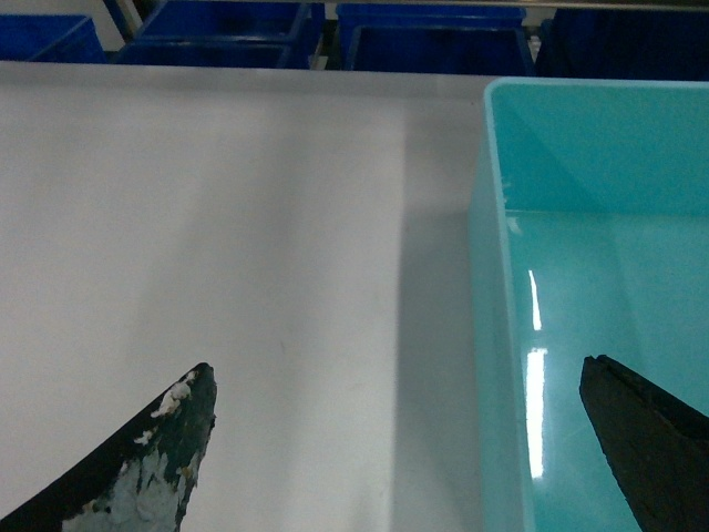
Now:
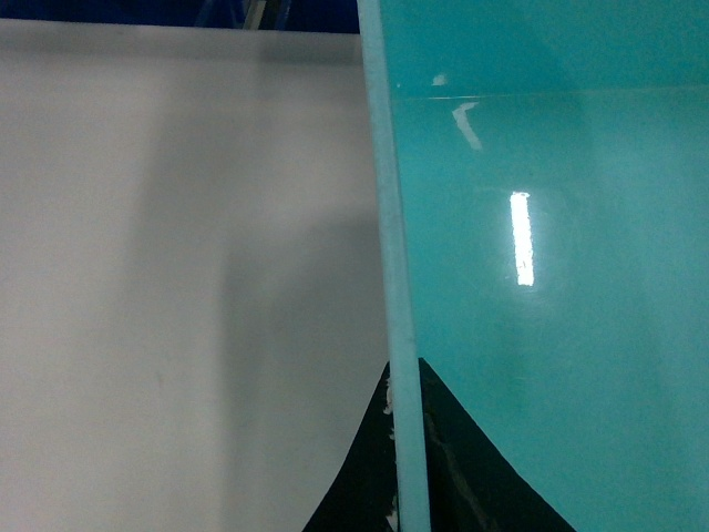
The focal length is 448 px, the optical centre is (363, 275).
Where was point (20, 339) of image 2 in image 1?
[151, 310]
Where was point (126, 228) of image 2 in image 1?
[231, 228]
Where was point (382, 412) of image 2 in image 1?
on the gripper
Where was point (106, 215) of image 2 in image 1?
[215, 218]
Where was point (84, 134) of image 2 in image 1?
[197, 156]
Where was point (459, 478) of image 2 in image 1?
on the gripper
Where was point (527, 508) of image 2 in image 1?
on the gripper
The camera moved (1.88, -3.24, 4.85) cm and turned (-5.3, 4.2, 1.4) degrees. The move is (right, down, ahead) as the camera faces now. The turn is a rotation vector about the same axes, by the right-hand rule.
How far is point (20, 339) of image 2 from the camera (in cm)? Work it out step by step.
Match in image 1: (151, 310)
Lens distortion: small
With the camera's turn undone = (151, 310) rotated by (5.3, -4.2, -1.4) degrees = (111, 275)
Parallax in x = 111 - 20 = 91 px
Pixels from centre = 111 - 363 = -252 px
Depth = (focal length * move right - pixels from centre * move ahead) / parallax = (448 * 1.88 - (-252) * 4.85) / 91 = (842.24 - (-1222.2)) / 91 = 2064.44 / 91 = 22.7 cm
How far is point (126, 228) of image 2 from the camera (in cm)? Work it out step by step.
Match in image 1: (231, 228)
Lens distortion: small
With the camera's turn undone = (231, 228) rotated by (5.3, -4.2, -1.4) degrees = (191, 188)
Parallax in x = 191 - 126 = 65 px
Pixels from centre = 191 - 363 = -172 px
Depth = (focal length * move right - pixels from centre * move ahead) / parallax = (448 * 1.88 - (-172) * 4.85) / 65 = (842.24 - (-834.2)) / 65 = 1676.44 / 65 = 25.8 cm
